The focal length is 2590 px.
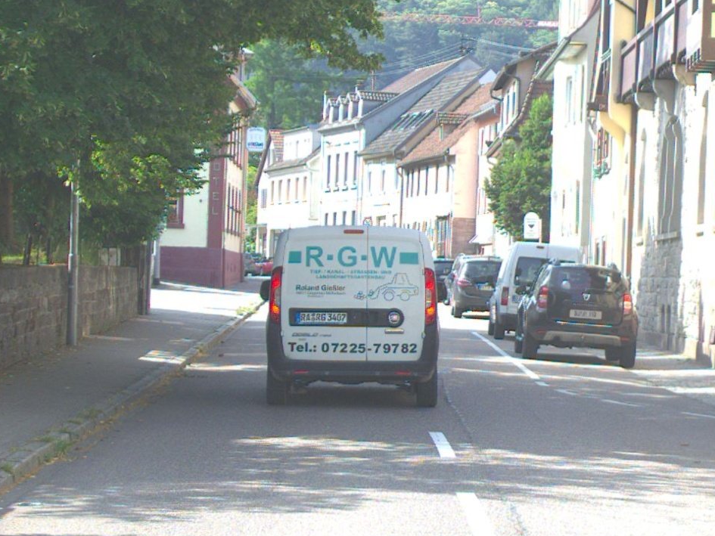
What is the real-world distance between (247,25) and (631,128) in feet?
121

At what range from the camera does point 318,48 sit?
33.5 m

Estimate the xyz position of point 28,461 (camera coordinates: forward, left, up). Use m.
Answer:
(17.14, 2.17, -1.27)

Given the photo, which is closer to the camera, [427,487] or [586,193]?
[427,487]

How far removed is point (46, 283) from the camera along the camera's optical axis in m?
31.1

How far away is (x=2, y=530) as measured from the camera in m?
13.9

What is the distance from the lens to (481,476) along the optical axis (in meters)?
17.6

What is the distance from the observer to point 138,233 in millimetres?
52526

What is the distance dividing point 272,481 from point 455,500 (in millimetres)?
1599

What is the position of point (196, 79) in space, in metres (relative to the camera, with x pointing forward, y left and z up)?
(28.30, 1.75, 2.03)

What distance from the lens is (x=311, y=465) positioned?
1835 cm

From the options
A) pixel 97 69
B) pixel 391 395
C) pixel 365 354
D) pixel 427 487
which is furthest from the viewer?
pixel 391 395

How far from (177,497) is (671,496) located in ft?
10.8

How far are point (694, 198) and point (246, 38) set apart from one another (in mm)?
23199

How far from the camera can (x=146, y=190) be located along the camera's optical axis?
42.7m

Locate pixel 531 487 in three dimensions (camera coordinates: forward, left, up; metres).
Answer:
(16.82, -1.13, -1.42)

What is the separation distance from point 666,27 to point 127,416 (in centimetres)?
3127

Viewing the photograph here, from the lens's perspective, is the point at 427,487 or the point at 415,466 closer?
the point at 427,487

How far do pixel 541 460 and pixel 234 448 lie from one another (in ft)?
7.77

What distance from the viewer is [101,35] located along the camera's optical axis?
2507cm

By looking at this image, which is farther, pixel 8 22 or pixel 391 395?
pixel 391 395

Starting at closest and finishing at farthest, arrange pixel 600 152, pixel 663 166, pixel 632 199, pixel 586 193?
pixel 663 166
pixel 632 199
pixel 600 152
pixel 586 193

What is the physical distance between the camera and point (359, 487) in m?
16.6
